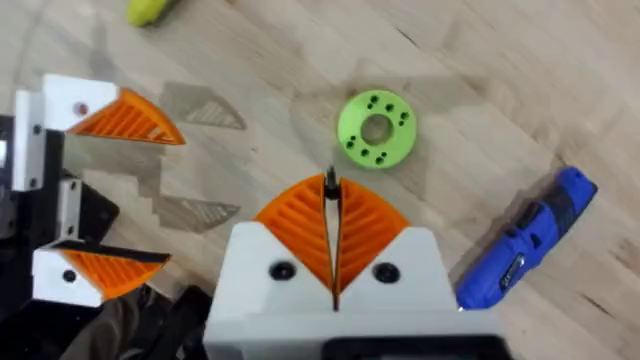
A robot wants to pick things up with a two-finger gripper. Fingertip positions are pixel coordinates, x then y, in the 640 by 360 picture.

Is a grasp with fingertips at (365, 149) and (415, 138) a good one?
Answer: No

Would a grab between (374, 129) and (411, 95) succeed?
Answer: Yes

